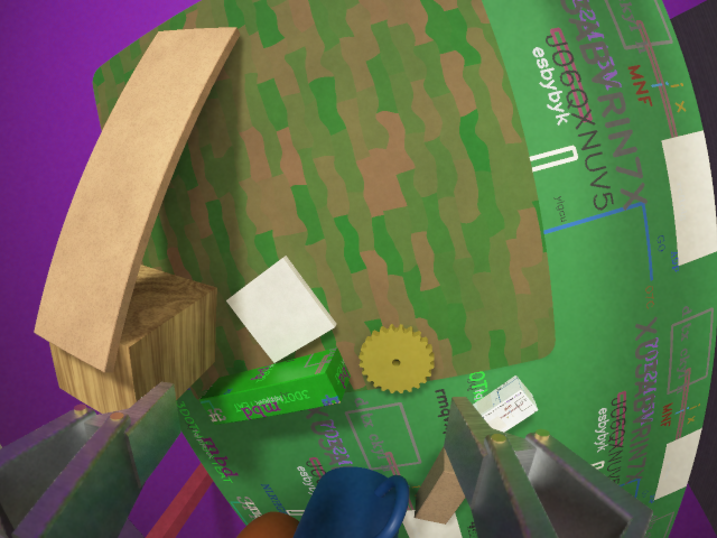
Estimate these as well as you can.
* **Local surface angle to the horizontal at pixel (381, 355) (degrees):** 0
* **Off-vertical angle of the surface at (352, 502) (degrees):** 2
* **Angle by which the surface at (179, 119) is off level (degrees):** 29
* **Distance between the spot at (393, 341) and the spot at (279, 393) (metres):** 0.086
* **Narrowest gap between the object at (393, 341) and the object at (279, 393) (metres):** 0.012
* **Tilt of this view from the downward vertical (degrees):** 19
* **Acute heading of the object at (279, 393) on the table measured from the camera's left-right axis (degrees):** 22
